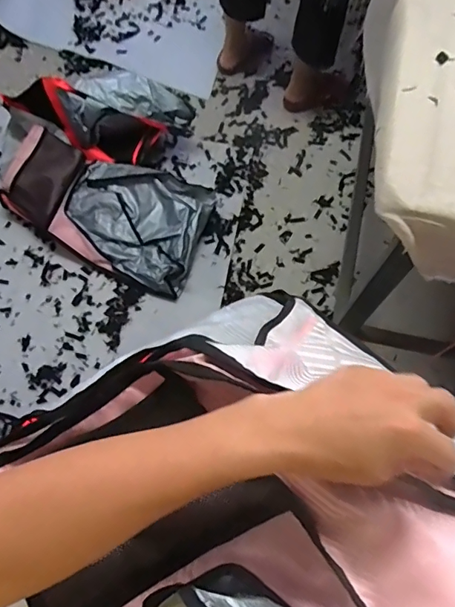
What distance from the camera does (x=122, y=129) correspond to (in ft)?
4.284

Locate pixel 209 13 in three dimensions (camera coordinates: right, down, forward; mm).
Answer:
(-59, -977, 1670)

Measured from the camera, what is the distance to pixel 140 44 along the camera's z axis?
1600 millimetres

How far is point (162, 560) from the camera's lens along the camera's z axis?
1.323 ft

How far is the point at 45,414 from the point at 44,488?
0.157 m

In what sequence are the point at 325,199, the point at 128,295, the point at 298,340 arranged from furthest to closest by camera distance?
the point at 325,199
the point at 128,295
the point at 298,340

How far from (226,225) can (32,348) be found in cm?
60.8

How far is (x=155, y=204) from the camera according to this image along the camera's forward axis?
50.54 inches

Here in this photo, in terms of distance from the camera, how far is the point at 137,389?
1.388 feet

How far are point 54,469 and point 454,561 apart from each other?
300mm

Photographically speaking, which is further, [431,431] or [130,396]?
[130,396]

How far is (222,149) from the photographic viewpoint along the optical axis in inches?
56.40

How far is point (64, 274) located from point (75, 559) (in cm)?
104.3

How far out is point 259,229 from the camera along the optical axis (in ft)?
4.405

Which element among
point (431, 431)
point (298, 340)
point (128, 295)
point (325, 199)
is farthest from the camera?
point (325, 199)

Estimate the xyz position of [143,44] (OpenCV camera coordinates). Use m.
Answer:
(-0.272, -0.838, 1.598)

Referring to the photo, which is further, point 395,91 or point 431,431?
point 395,91

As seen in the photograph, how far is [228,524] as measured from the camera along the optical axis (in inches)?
15.71

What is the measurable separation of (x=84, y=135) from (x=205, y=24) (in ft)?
2.242

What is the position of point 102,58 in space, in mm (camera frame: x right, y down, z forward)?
(-400, -782, 1576)

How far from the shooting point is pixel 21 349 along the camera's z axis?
1.192 metres

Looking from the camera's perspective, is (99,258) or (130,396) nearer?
(130,396)

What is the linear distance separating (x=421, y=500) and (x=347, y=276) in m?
0.756
